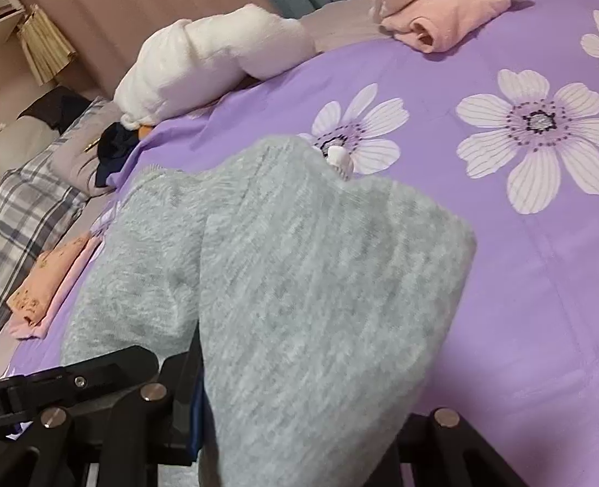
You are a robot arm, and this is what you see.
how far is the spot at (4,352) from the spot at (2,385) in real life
29.1 in

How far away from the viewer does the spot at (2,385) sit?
3.3 in

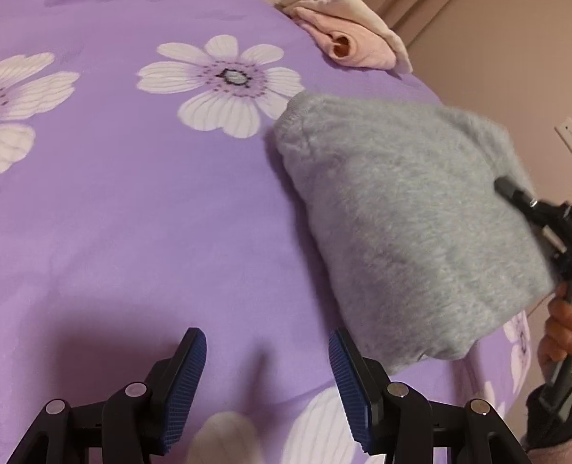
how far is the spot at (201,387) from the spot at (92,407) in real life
3.4 in

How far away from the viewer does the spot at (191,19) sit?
14.3 in

